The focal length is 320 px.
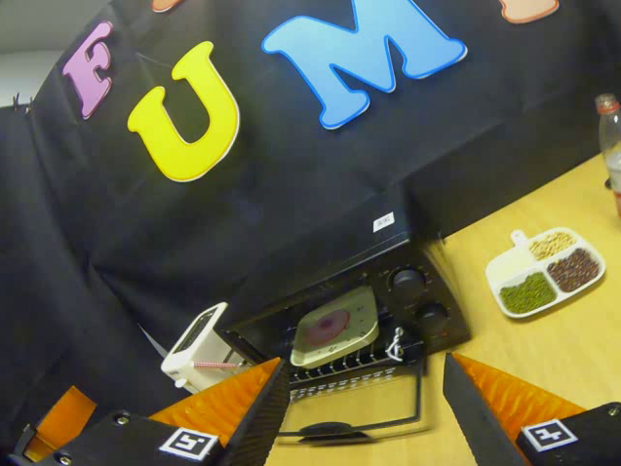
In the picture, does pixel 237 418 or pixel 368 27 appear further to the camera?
pixel 368 27

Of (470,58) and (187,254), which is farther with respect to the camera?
(187,254)

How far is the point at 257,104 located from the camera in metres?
0.56

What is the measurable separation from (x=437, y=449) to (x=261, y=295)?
0.34 meters

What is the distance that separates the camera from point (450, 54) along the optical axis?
42.7cm

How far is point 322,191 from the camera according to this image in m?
0.61

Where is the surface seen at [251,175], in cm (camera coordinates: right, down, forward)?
(-12.7, -13.5, 63.9)

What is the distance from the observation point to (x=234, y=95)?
567 mm

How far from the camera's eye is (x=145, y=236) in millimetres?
805

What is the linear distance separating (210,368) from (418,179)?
1.874 feet

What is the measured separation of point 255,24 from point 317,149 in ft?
1.11

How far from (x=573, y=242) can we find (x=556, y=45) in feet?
1.45

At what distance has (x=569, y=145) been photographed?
1.422ft

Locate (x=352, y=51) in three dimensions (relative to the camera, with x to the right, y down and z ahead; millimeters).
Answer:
(61, -373, 471)

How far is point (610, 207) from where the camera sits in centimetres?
33.9

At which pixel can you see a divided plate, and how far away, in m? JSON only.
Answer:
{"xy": [543, 270], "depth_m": 0.349}

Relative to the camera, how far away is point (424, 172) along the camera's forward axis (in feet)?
1.77

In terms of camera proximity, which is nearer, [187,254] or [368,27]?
[368,27]
